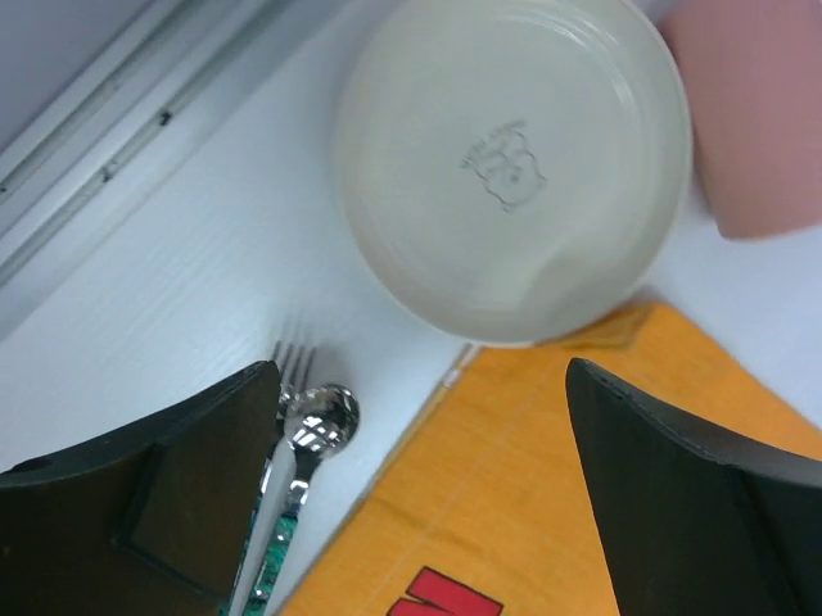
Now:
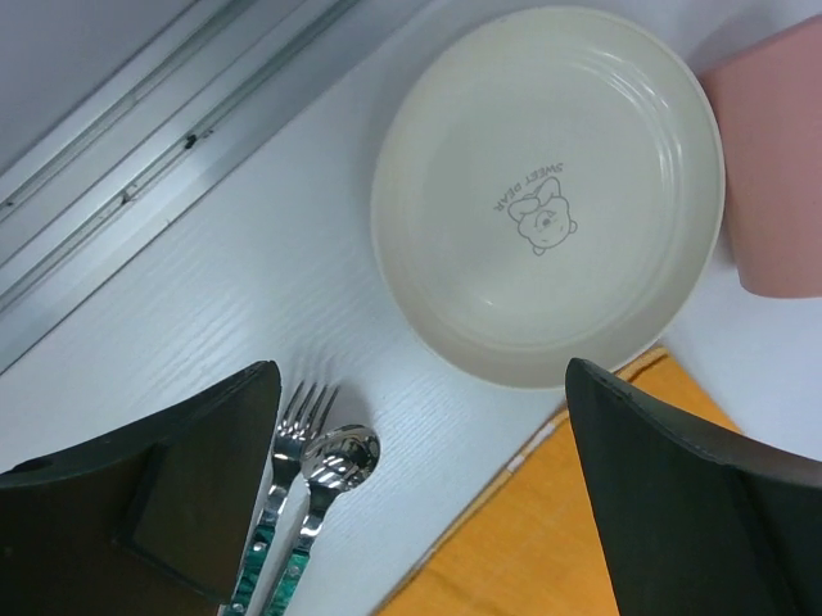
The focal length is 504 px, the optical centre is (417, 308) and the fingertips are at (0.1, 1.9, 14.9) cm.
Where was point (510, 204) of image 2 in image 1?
[476, 162]
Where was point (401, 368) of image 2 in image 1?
[381, 329]
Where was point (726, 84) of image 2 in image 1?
[683, 27]
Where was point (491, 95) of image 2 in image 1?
[449, 55]
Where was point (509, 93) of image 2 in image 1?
[467, 52]
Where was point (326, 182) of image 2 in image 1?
[292, 150]
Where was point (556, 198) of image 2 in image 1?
[522, 153]
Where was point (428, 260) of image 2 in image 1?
[398, 221]
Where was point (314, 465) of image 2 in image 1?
[295, 427]
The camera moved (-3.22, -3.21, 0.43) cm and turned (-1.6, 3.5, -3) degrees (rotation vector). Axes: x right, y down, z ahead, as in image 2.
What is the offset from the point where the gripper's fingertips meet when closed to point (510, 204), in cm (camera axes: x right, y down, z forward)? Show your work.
Match in image 1: (476, 162)
Lens distortion: small
With the camera's turn undone = (476, 162) rotated by (1.6, -3.5, 3) degrees = (453, 150)
Parallax in x = 453 - 510 = -57 px
Pixels from centre = 453 - 417 = 36 px
Depth = (focal length · move right - pixels from centre · move ahead) / parallax = (504 · (-3.22) - 36 · 0.43) / (-57) = (-1622.88 - 15.48) / (-57) = -1638.36 / (-57) = 28.7 cm
Right of the camera = (x - centre x) · depth / focal length = (510 - 417) · 28.7 / 504 = 5.3 cm
Down from the camera = (y - centre y) · depth / focal length = (204 - 308) · 28.7 / 504 = -5.9 cm
From the fingertips = (right, down, depth) - fingertips = (5.3, -5.9, 28.7) - (0.1, 1.9, 14.9) = (5.2, -7.8, 13.8) cm
Is that point where the fingertips would close? no
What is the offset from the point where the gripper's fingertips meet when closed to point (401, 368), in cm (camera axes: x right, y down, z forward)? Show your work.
Match in image 1: (381, 329)
Lens distortion: small
With the camera's turn undone = (381, 329) rotated by (1.6, -3.5, 3) degrees = (349, 312)
Parallax in y = 312 - 368 = -56 px
Pixels from centre = 312 - 308 = 4 px
Depth = (focal length · move down - pixels from centre · move ahead) / parallax = (504 · (-3.21) - 4 · 0.43) / (-56) = (-1617.84 - 1.72) / (-56) = -1619.56 / (-56) = 28.9 cm
Right of the camera = (x - centre x) · depth / focal length = (401 - 417) · 28.9 / 504 = -0.9 cm
Down from the camera = (y - centre y) · depth / focal length = (368 - 308) · 28.9 / 504 = 3.4 cm
From the fingertips = (right, down, depth) - fingertips = (-0.9, 3.4, 28.9) - (0.1, 1.9, 14.9) = (-1.0, 1.5, 14.0) cm
Is that point where the fingertips would close? no
